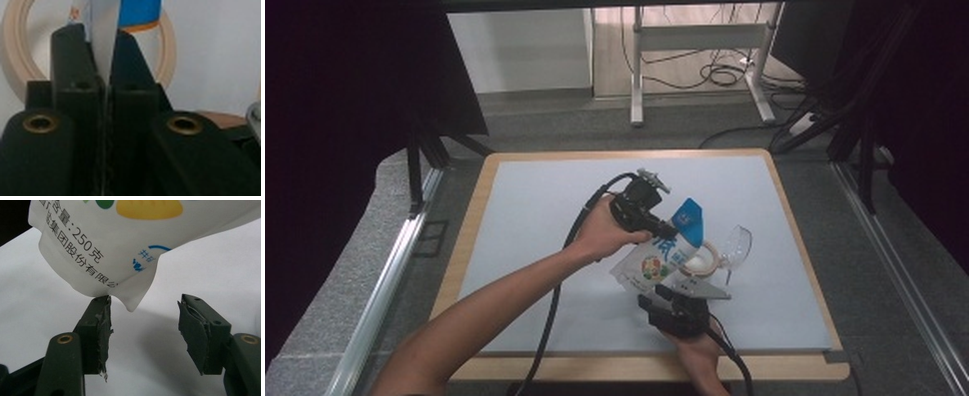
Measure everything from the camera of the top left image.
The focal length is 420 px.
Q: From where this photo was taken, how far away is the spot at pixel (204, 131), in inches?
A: Roughly 3.2 inches from the viewpoint.
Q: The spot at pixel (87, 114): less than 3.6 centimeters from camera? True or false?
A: False
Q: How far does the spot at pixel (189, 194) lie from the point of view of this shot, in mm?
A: Roughly 66 millimeters from the viewpoint.
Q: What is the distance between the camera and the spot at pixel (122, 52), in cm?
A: That's 10.6 centimeters.
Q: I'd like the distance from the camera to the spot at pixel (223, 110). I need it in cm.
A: The depth is 31.6 centimeters.
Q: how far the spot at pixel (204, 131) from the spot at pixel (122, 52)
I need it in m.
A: Close to 0.034 meters.
